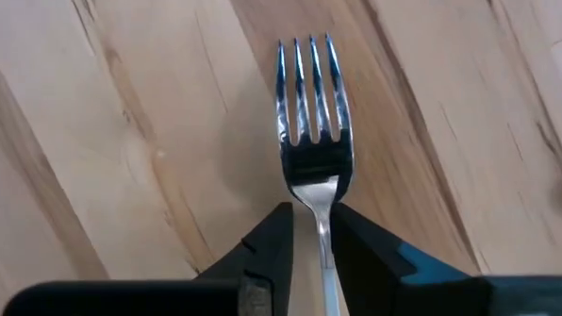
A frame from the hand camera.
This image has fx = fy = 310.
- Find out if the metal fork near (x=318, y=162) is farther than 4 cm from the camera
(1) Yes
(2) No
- 1
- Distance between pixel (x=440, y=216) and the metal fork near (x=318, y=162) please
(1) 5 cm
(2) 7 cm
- 1
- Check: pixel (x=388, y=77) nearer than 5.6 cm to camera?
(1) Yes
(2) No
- 2
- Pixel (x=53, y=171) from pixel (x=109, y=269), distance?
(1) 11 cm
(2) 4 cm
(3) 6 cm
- 2
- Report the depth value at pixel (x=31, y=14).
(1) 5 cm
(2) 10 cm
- 2
